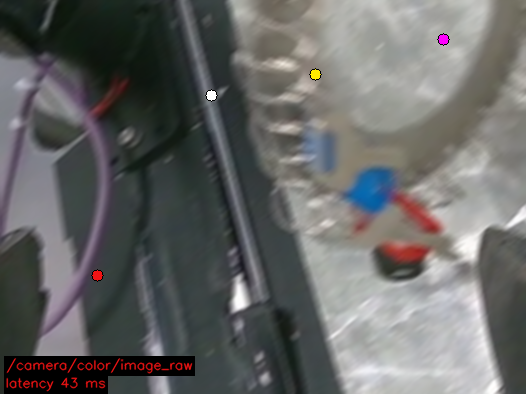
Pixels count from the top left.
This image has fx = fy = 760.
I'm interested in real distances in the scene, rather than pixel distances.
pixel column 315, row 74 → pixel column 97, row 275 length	0.291 meters
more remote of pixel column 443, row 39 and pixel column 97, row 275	pixel column 97, row 275
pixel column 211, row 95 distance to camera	0.475 meters
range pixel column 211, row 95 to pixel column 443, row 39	0.156 meters
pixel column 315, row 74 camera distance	0.228 meters
